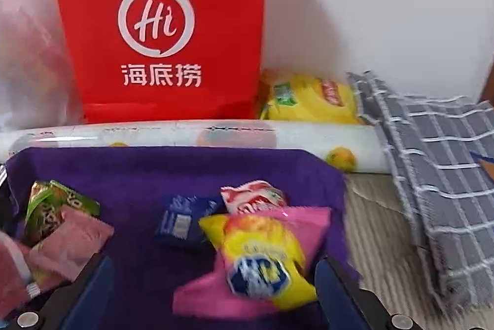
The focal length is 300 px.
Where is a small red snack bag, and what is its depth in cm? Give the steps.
Location: (257, 195)
Edges: (224, 201), (281, 191)
Span in pixels = √((281 − 224)² + (201 − 191)²) = 58 px
Actual span ≈ 5.7 cm
Depth = focal length × actual span ÷ span in pixels = 300 × 5.7 ÷ 58 = 29.5 cm
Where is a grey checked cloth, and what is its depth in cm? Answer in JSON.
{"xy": [432, 139], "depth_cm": 31.1}
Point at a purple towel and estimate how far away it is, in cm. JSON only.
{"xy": [130, 182], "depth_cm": 31.6}
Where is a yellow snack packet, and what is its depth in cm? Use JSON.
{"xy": [262, 257], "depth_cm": 18.4}
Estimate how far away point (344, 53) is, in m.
0.40
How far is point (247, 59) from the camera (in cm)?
30.6
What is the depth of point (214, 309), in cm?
19.2
